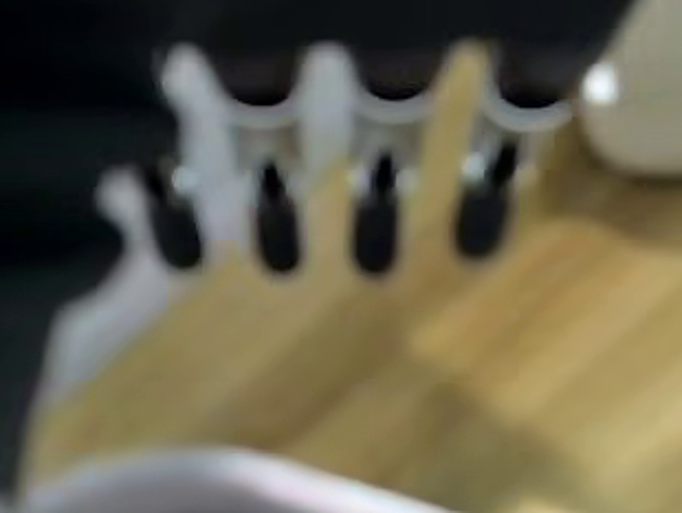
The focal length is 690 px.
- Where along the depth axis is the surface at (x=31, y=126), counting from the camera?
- 5.9 centimeters.
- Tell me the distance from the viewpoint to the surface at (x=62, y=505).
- 17.6 centimeters.
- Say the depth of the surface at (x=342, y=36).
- 8.3 centimeters.
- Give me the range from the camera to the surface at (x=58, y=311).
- 6.6 centimeters.
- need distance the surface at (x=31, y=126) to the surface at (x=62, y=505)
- 14.8 centimeters.
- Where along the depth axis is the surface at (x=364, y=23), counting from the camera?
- 8.2 centimeters.
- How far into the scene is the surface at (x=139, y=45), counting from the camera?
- 6.2 centimeters.
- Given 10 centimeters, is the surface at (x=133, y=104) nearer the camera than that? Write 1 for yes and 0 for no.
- 1
